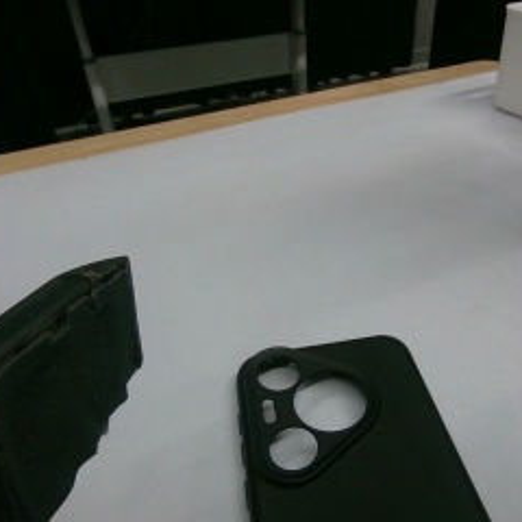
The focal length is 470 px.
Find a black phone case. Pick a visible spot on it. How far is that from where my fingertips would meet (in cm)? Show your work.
Where the fingertips would meet: at (368, 270), depth: about 11.2 cm
Black phone case: at (386, 473), depth: about 16.5 cm
Ahead = object depth - fingertip depth = 16.5 - 11.2 = 5.3 cm
Right of the fingertips: about 1.1 cm
Down from the fingertips: about 7.2 cm
Distance = sqrt(ahead^2 + right^2 + down^2) = sqrt(5.3^2 + 1.1^2 + 7.2^2) = 9.0 cm
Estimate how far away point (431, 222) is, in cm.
31.3
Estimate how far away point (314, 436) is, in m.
0.177
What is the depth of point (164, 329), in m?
0.234
